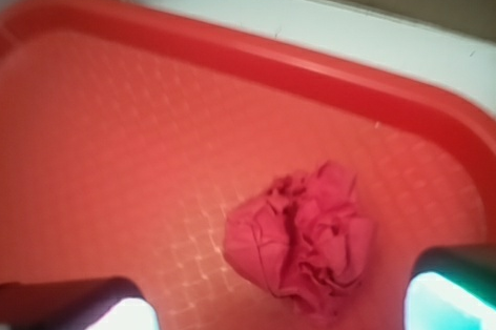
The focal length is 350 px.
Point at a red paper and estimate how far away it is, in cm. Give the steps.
Pixel: (303, 240)
Opposite edges: (268, 291), (344, 168)
Size in pixels = sqrt((344 - 268)^2 + (291 - 168)^2) = 145 px
True size ≈ 4.6 cm
Distance = focal length * true size / size in pixels = 350 * 4.6 / 145 = 11.1 cm
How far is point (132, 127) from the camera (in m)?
0.165
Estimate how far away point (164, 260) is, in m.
0.145
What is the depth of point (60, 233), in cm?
15.2
